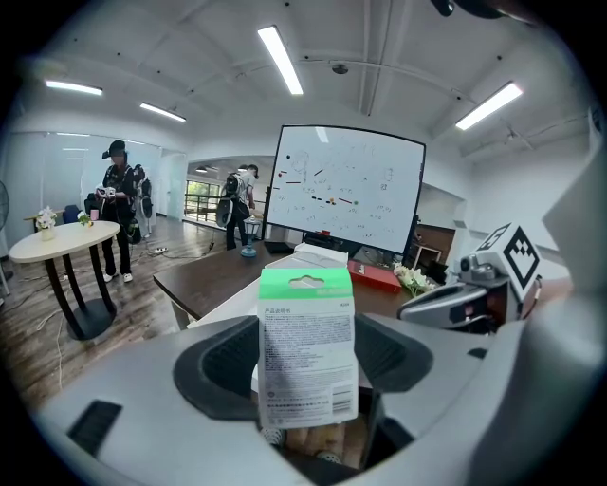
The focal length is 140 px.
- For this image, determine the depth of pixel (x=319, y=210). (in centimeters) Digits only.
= 110
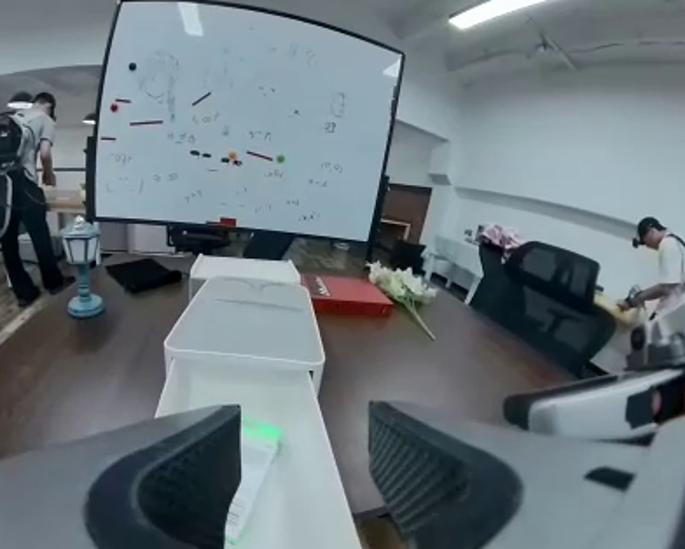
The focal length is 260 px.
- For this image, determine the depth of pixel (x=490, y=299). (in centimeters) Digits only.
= 98
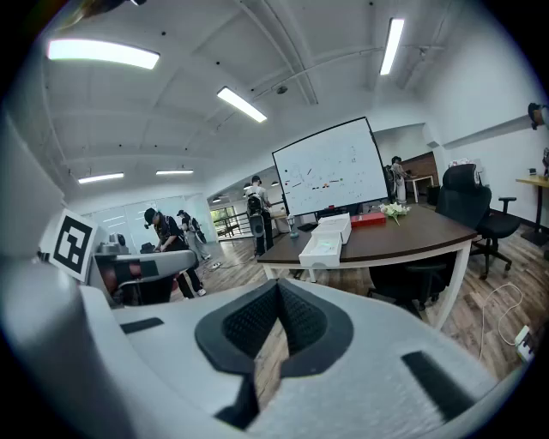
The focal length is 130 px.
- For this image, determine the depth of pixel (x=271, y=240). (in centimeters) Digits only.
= 285
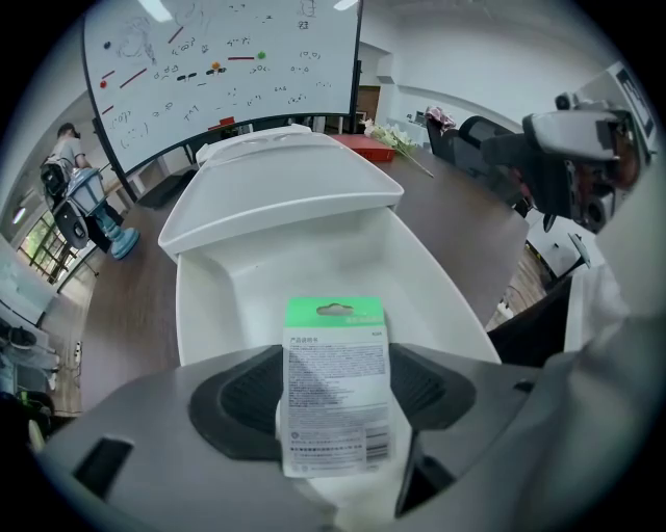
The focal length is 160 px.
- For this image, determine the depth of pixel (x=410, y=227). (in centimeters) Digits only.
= 23
